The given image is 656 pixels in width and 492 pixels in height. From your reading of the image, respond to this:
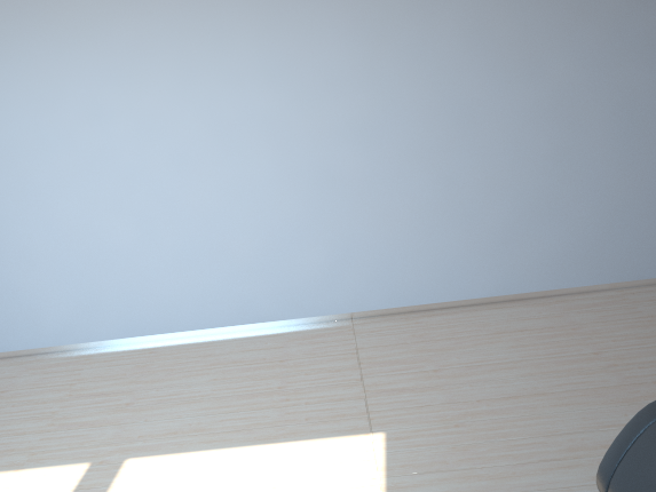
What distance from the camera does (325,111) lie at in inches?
247

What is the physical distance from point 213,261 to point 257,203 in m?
0.47

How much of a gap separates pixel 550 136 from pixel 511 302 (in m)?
1.05

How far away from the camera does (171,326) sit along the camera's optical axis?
6521 mm

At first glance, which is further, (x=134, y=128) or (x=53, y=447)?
(x=134, y=128)

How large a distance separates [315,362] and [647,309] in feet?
6.46

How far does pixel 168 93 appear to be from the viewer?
621 centimetres

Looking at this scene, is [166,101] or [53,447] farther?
[166,101]

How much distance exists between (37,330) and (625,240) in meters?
3.78

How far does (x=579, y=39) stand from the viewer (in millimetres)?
6221

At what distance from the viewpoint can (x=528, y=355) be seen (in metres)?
5.51

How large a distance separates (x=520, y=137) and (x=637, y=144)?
70cm

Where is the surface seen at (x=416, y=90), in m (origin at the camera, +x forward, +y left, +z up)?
(6.25, -0.52, 0.93)

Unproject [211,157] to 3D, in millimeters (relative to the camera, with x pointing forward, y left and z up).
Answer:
(6298, 725, 548)

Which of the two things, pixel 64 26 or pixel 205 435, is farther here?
pixel 64 26

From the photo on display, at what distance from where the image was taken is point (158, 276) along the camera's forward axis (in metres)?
6.45

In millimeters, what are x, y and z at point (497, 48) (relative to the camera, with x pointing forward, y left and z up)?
(6215, -997, 1166)

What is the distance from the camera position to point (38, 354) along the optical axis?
6.53 metres

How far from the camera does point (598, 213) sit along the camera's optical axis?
644 centimetres

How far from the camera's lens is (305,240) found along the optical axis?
6.43m

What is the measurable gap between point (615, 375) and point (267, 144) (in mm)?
2499
